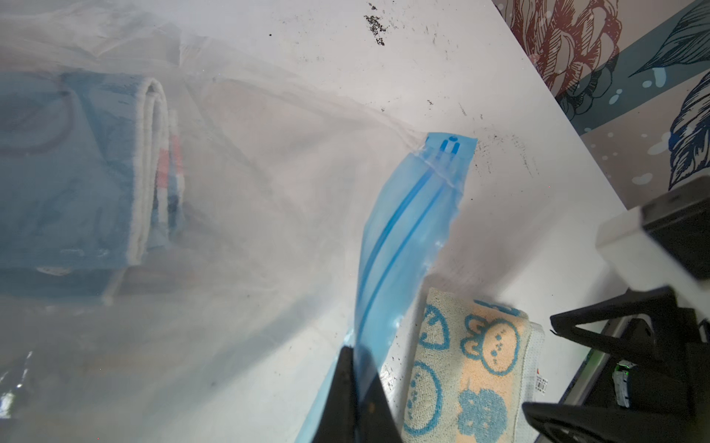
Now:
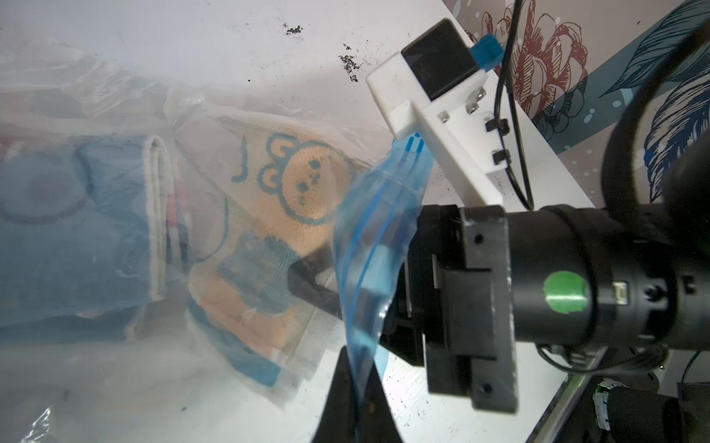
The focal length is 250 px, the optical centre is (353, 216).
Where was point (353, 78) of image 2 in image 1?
[379, 41]
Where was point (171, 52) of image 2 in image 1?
out of view
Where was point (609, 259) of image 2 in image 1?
moved
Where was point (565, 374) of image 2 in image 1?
[585, 353]
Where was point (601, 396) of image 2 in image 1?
[621, 375]
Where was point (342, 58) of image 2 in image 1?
[367, 18]
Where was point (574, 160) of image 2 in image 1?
[594, 144]
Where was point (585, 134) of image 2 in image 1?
[609, 116]
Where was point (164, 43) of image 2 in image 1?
out of view
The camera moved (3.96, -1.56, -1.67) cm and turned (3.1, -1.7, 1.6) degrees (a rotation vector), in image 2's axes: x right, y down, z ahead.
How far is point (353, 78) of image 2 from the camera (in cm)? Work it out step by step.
Match in image 1: (379, 41)
Lens distortion: small, but non-square pixels can throw off triangulation
Depth ≈ 36.6 cm
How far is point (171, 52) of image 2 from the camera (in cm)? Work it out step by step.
Match in image 1: out of view, so can't triangulate
Depth ≈ 29.5 cm
